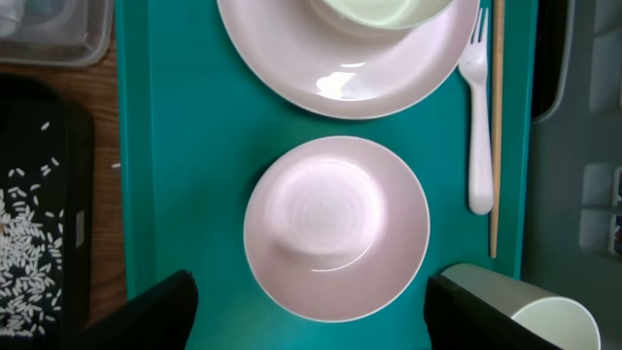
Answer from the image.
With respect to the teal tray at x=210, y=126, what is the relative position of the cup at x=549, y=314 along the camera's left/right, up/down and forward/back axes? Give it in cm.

21.5 cm to the right, then 11.8 cm down, then 4.1 cm back.

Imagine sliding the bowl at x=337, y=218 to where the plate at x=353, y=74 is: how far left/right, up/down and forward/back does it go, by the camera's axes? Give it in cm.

1.1 cm to the right, then 10.7 cm up, then 0.9 cm back.

